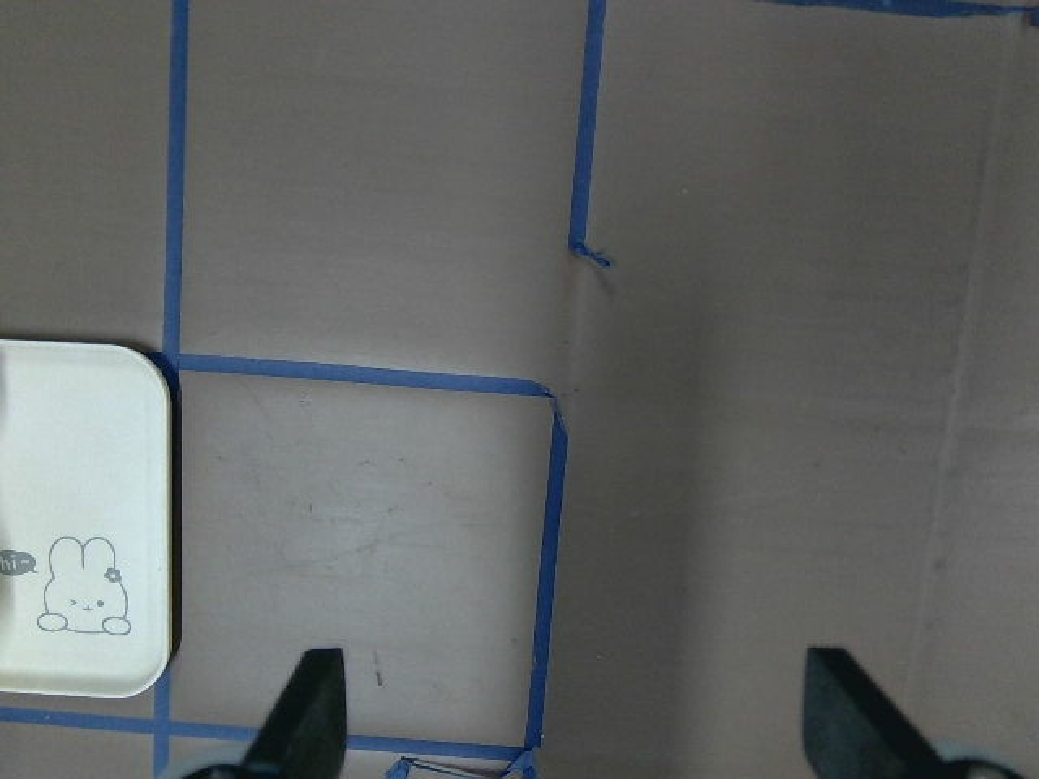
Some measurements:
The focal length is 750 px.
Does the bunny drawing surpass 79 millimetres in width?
No
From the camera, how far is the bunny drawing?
It's 473 millimetres away.
